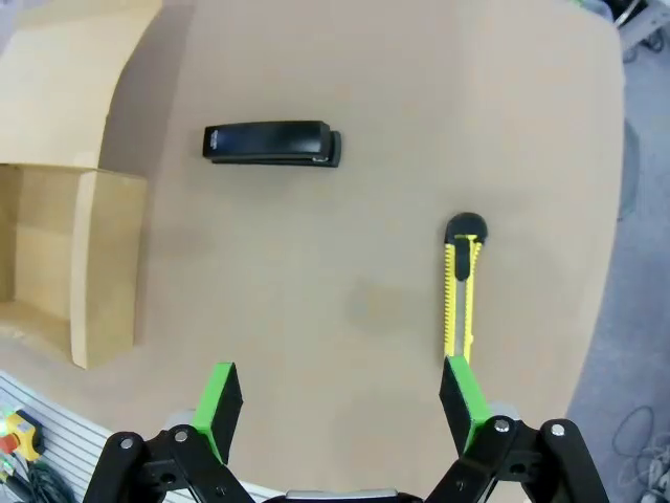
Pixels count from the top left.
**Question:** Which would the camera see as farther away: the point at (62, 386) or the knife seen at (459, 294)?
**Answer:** It's the point at (62, 386).

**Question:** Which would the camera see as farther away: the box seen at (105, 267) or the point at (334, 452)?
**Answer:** It's the point at (334, 452).

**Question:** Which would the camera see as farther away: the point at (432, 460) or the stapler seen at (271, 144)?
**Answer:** It's the point at (432, 460).

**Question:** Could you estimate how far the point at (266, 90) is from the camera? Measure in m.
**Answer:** The point at (266, 90) sits about 0.329m away.

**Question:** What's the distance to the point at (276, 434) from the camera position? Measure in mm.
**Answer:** Its depth is about 358mm.

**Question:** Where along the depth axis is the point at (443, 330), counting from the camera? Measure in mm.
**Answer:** Close to 333mm.

